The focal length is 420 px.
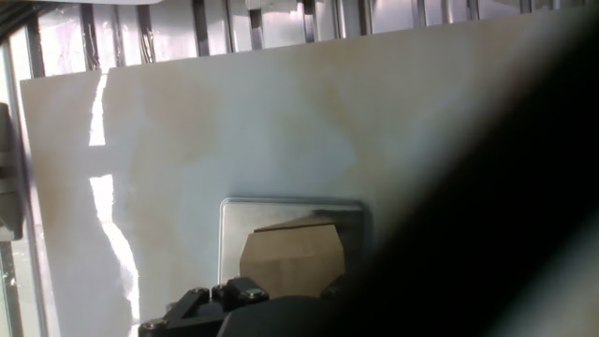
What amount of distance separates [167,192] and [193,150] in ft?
0.122

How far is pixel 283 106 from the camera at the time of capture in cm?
31.2

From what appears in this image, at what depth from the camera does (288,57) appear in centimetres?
31.1

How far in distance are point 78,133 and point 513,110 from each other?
0.321m

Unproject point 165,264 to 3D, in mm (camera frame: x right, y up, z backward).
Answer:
(-103, -75, -317)

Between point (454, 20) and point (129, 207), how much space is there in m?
0.277

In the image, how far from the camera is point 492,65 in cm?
31.1

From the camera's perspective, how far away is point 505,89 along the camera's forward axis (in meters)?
0.311

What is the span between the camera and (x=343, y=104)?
0.312 m

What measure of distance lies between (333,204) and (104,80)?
191 millimetres

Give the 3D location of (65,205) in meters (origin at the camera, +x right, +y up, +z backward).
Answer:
(-0.176, -0.030, -0.316)

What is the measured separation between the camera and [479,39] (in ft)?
1.017

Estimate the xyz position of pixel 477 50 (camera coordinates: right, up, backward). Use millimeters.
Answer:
(128, 84, -310)

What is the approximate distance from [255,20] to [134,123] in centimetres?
11.7

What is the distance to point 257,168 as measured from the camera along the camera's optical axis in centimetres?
31.4

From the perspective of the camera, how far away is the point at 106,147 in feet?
1.030

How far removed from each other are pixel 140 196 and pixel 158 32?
0.121 meters

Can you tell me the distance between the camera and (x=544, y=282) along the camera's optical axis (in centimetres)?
31.6
